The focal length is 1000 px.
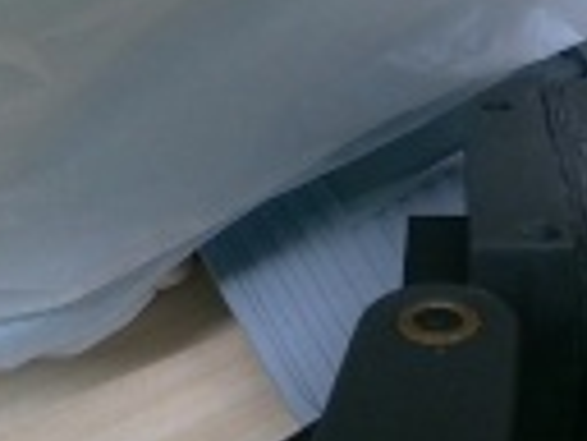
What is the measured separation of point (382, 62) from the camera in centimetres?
9.6

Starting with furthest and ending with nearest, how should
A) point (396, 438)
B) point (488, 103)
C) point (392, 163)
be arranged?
point (392, 163) > point (488, 103) > point (396, 438)

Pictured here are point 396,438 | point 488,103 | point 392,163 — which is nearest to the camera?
point 396,438

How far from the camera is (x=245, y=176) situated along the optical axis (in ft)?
0.345

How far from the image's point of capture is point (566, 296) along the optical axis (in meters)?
0.073

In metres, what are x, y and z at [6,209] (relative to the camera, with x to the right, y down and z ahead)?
(-0.025, -0.001, 0.096)

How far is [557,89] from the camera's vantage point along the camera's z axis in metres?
0.096

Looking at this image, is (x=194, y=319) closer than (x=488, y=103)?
No

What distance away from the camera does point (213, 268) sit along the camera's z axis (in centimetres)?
12.4

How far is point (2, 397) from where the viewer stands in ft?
0.449

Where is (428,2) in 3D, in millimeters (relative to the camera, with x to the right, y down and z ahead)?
(12, -20, 90)

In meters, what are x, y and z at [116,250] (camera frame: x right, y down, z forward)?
(-0.017, 0.003, 0.106)

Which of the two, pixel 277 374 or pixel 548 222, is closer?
pixel 548 222

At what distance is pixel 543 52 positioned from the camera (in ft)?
0.301

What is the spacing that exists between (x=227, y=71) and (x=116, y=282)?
32 mm

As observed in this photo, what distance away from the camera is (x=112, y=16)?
0.079 metres

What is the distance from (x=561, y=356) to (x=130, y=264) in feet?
0.168

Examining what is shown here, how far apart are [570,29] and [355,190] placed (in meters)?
0.040

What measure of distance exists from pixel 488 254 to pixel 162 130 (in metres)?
0.036

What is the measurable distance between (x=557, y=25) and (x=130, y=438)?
7.3 cm

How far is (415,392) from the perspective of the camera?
2.42 inches

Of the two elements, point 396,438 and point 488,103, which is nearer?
point 396,438

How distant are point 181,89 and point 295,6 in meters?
0.014
